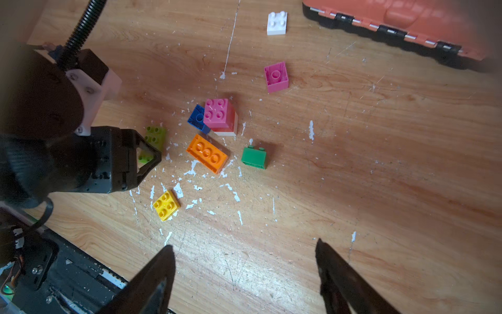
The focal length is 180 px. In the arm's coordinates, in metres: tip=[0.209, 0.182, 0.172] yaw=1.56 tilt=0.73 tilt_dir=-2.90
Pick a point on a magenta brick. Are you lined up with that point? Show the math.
Magenta brick: pixel (276, 77)
Spot straight below the gripper: (271, 219)
Offset right in the picture: about 0.015 m
Offset up in the picture: about 0.198 m
Picture right, in the arm's axes = (cos(yaw), sin(yaw)) = (cos(1.56), sin(1.56)) = (0.011, 1.000)
Picture up, in the arm's axes = (-sin(yaw), cos(yaw)) = (-1.000, 0.011)
Move = offset right * picture right + offset up * picture up = 0.015 * (0.011, 1.000) + 0.198 * (-1.000, 0.011) = (-0.198, 0.017) m
Goal = tip + move = (0.209, 0.182) + (-0.198, 0.017) = (0.011, 0.199) m
Length of the move = sqrt((-0.198)^2 + 0.017^2) = 0.199 m
Lined up (within 0.02 m)? 0.199 >= 0.02, so no
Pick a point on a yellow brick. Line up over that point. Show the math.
Yellow brick: pixel (166, 204)
Spot straight below the gripper: (271, 219)
Offset right in the picture: about -0.161 m
Offset up in the picture: about 0.017 m
Picture right, in the arm's axes = (cos(yaw), sin(yaw)) = (cos(1.56), sin(1.56)) = (0.011, 1.000)
Picture up, in the arm's axes = (-sin(yaw), cos(yaw)) = (-1.000, 0.011)
Move = offset right * picture right + offset up * picture up = -0.161 * (0.011, 1.000) + 0.017 * (-1.000, 0.011) = (-0.019, -0.161) m
Goal = tip + move = (0.209, 0.182) + (-0.019, -0.161) = (0.190, 0.021) m
Length of the move = sqrt((-0.019)^2 + (-0.161)^2) = 0.162 m
Lined up already (within 0.02 m)? 0.162 >= 0.02, so no
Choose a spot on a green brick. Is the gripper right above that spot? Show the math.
Green brick: pixel (254, 159)
Spot straight below the gripper: (271, 219)
Offset right in the picture: about -0.018 m
Offset up in the picture: about 0.075 m
Picture right, in the arm's axes = (cos(yaw), sin(yaw)) = (cos(1.56), sin(1.56)) = (0.011, 1.000)
Picture up, in the arm's axes = (-sin(yaw), cos(yaw)) = (-1.000, 0.011)
Move = offset right * picture right + offset up * picture up = -0.018 * (0.011, 1.000) + 0.075 * (-1.000, 0.011) = (-0.075, -0.017) m
Goal = tip + move = (0.209, 0.182) + (-0.075, -0.017) = (0.134, 0.165) m
Length of the move = sqrt((-0.075)^2 + (-0.017)^2) = 0.077 m
Lined up (within 0.02 m)? 0.077 >= 0.02, so no
